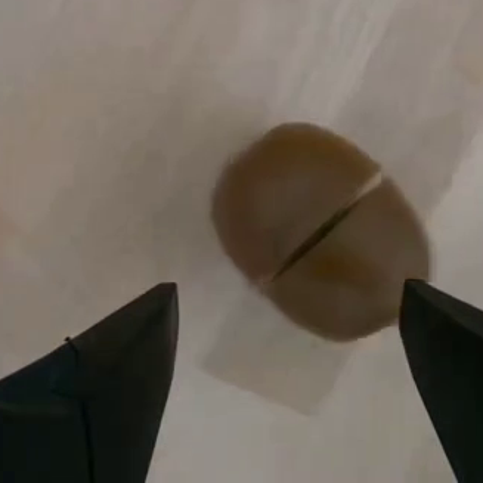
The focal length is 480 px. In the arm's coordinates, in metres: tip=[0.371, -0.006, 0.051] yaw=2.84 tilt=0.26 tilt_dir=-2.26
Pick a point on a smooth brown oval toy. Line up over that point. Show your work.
Smooth brown oval toy: at (319, 229)
Where the gripper would land: (268, 277)
Offset right in the picture ~ 0.014 m
Offset up in the picture ~ 0.013 m
Picture right, in the arm's axes = (cos(yaw), sin(yaw)) = (cos(2.84), sin(2.84)) = (-0.955, 0.297)
Picture up, in the arm's axes = (-sin(yaw), cos(yaw)) = (-0.297, -0.955)
Move = offset right * picture right + offset up * picture up = 0.014 * (-0.955, 0.297) + 0.013 * (-0.297, -0.955) = (-0.017, -0.008) m
Target = tip + move = (0.371, -0.006) + (-0.017, -0.008) = (0.354, -0.014) m
Distance to move = sqrt((-0.017)**2 + (-0.008)**2) = 0.019 m
Lined up before the move (within 0.02 m)? 0.019 < 0.02, so yes
